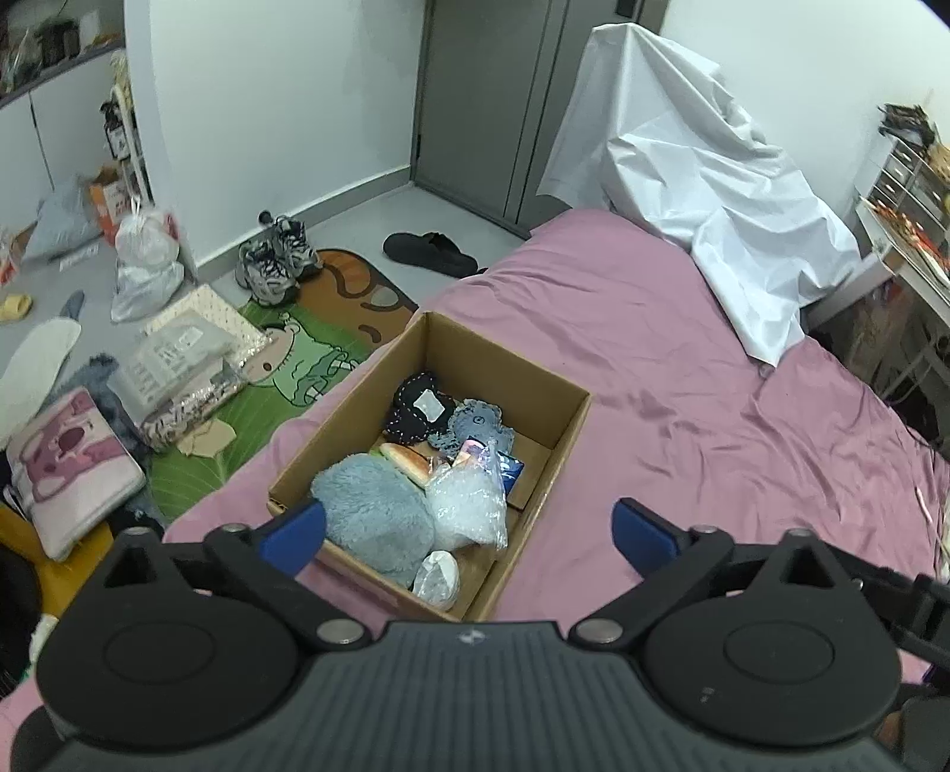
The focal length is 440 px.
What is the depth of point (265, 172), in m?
1.079
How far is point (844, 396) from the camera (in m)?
0.492
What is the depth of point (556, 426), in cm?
37.2
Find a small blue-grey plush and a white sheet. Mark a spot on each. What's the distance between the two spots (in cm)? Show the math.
Small blue-grey plush: pixel (377, 515), depth ≈ 26.6 cm
White sheet: pixel (654, 143), depth ≈ 63.7 cm
Difference in the image plane ≈ 64.5 cm
Depth difference = 63.7 − 26.6 = 37.1 cm
Straight-line distance = √(difference in the image plane² + depth difference²) = √(64.5² + 37.1²) = 74.4 cm
